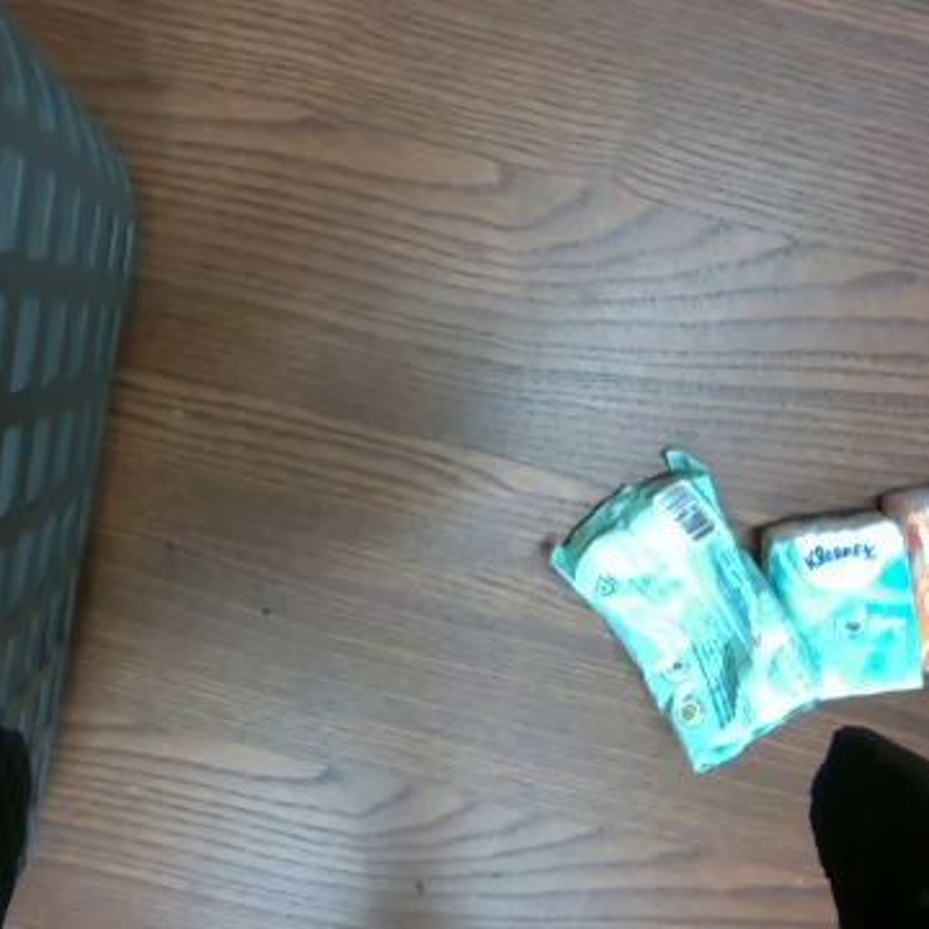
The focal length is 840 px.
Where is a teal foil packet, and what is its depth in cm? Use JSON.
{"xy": [654, 563], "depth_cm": 35.7}
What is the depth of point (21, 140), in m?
0.208
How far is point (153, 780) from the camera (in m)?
0.399
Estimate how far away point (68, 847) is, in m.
0.405
